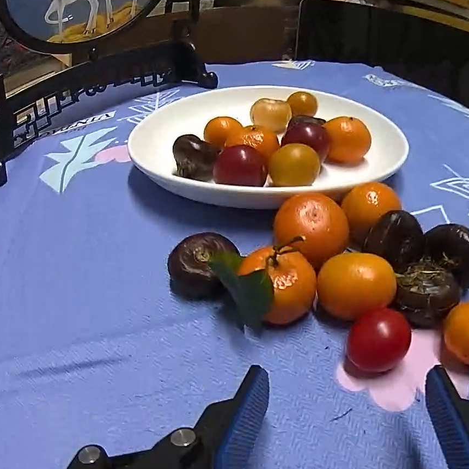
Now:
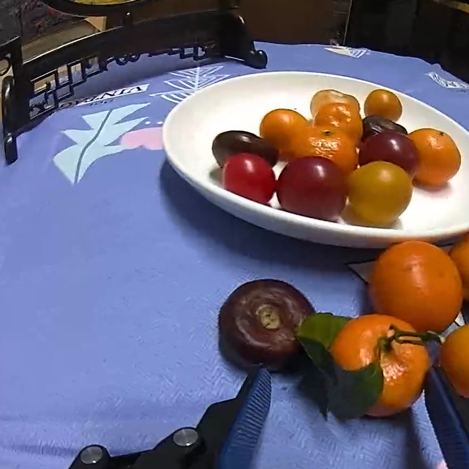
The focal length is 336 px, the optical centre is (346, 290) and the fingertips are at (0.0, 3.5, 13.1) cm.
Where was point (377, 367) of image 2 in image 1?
[266, 274]
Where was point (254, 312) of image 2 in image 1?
[192, 252]
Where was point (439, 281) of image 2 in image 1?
[323, 221]
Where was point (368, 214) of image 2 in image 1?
[285, 184]
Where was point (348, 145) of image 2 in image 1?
[270, 136]
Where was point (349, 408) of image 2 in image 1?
[250, 309]
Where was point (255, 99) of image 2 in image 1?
[204, 113]
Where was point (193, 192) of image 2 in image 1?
[153, 184]
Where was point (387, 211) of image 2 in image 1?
[299, 180]
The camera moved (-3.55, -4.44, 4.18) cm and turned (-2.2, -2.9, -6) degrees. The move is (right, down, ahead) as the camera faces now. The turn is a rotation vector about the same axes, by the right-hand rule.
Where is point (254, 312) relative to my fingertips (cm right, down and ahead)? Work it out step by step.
Match in image 1: (192, 252)
Lens distortion: large, but it has little effect on this depth
Corrected for the turn = (192, 252) rotated by (2.2, 2.9, 6) degrees = (217, 225)
Shift in y = 225 - 312 = -87 px
Pixels from centre = 225 - 290 = -65 px
Depth = (focal length · move down - pixels from centre · move ahead) / shift = (336 · (-4.44) - (-65) · 4.18) / (-87) = (-1491.84 - (-271.7)) / (-87) = -1220.14 / (-87) = 14.0 cm
Right of the camera ≈ -4.0 cm
Down from the camera ≈ 0.9 cm
From the fingertips = (right, down, depth) - fingertips = (-4.0, 0.9, 14.0) - (0.0, 3.5, 13.1) = (-4.0, -2.6, 0.9) cm
Would closing now pinch that exact spot? no
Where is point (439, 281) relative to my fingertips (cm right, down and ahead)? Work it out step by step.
Match in image 1: (323, 221)
Lens distortion: small
Corrected for the turn = (323, 221) rotated by (2.2, 2.9, 6) degrees = (348, 206)
Shift in x = 348 - 439 = -91 px
Pixels from centre = 348 - 346 = 2 px
Depth = (focal length · move right - pixels from centre · move ahead) / shift = (336 · (-3.55) - 2 · 4.18) / (-91) = (-1192.8 - 8.36) / (-91) = -1201.16 / (-91) = 13.2 cm
Right of the camera ≈ 3.8 cm
Down from the camera ≈ -0.3 cm
From the fingertips = (right, down, depth) - fingertips = (3.8, -0.3, 13.2) - (0.0, 3.5, 13.1) = (3.8, -3.8, 0.1) cm
Would closing now pinch that exact spot? no
